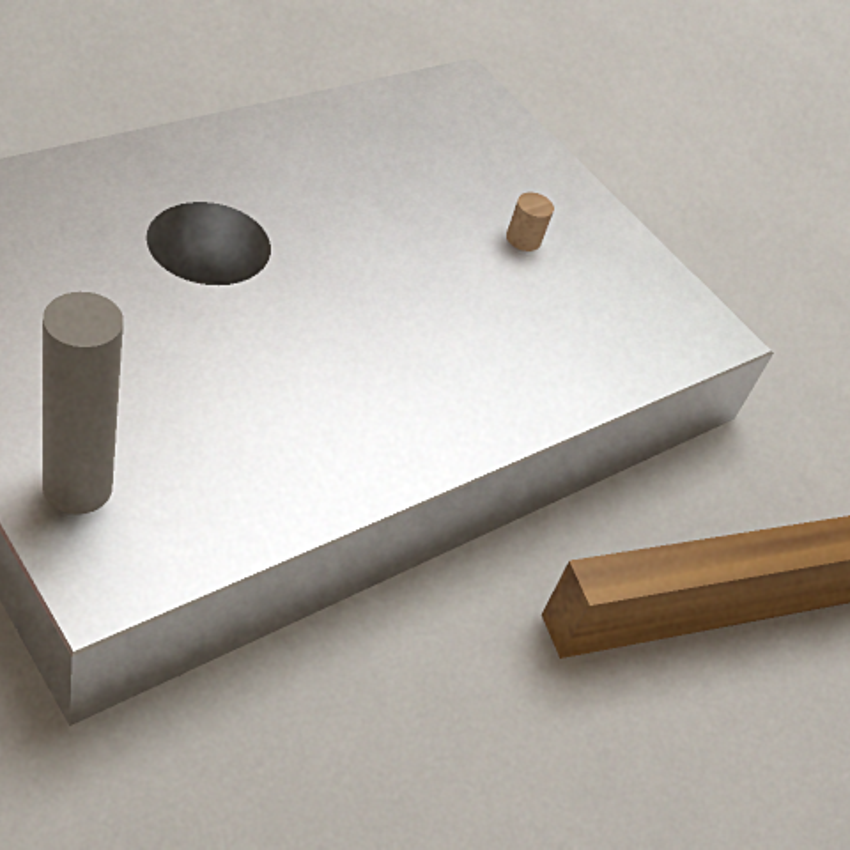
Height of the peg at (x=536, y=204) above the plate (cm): 1
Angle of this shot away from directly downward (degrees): 43
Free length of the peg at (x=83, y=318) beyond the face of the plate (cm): 4
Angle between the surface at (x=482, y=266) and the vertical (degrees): 90
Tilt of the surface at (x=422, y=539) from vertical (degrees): 0
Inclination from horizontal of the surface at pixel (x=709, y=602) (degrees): 90
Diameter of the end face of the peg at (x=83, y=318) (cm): 1
